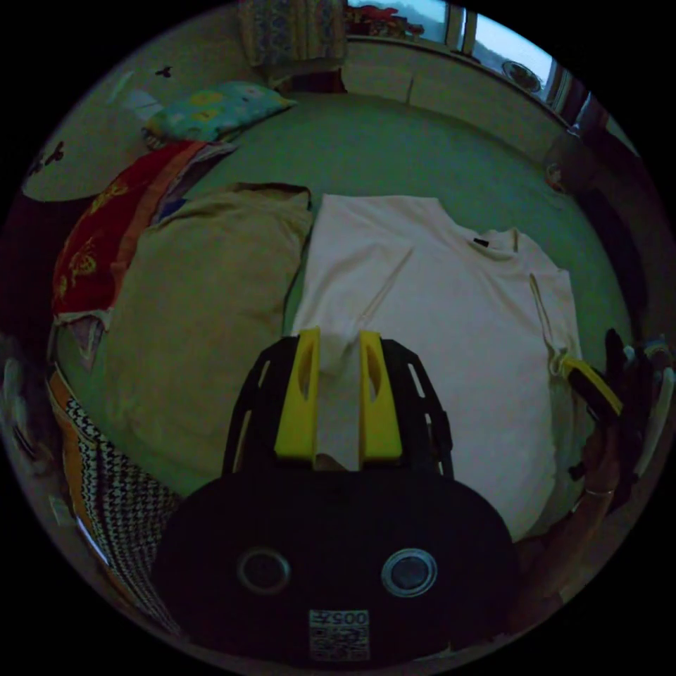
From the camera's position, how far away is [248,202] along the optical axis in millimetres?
251

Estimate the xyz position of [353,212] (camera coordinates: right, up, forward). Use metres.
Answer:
(0.021, 0.239, 0.311)

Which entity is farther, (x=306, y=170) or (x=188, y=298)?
(x=306, y=170)

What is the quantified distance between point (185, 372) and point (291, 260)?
21.0cm

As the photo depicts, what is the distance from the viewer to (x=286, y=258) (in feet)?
0.822

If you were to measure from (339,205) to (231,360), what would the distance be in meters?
0.322

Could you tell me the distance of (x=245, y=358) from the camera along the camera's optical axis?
0.228 m

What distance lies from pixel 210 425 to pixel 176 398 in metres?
0.063

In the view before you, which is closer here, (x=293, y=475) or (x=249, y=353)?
(x=293, y=475)

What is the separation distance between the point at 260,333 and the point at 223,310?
0.189ft

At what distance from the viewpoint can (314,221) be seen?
307mm

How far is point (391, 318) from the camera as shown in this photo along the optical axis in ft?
0.876

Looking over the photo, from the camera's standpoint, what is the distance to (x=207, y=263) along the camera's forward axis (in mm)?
229

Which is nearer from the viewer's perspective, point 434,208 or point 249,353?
point 249,353

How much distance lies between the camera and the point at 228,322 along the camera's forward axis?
22.4cm

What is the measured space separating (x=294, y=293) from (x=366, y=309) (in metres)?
0.105

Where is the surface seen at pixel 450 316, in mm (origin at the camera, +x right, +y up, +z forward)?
(159, 41, 262)

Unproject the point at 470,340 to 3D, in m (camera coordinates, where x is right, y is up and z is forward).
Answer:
(0.187, 0.006, 0.252)

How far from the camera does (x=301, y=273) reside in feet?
0.922

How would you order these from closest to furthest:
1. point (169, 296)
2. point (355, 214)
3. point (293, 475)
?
point (293, 475), point (169, 296), point (355, 214)

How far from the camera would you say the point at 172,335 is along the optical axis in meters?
0.214

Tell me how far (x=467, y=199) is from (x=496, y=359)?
38.6 centimetres

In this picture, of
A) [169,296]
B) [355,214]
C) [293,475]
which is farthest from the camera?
[355,214]
